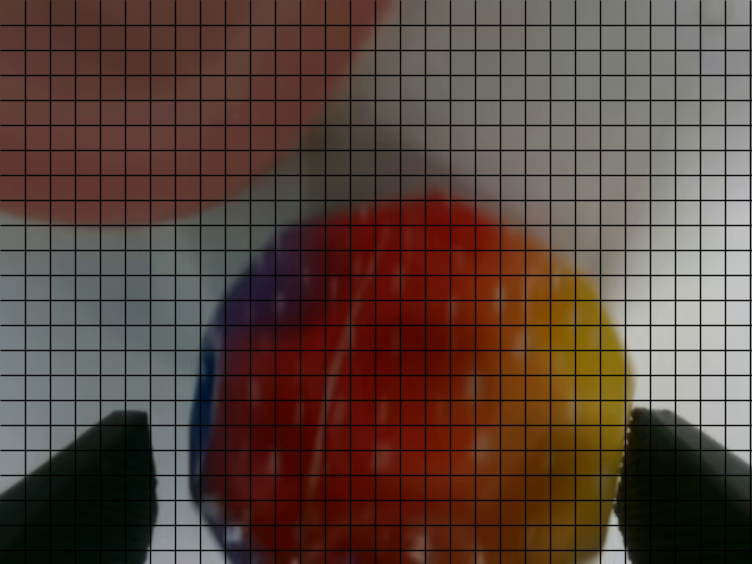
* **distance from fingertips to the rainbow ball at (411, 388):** 41 millimeters
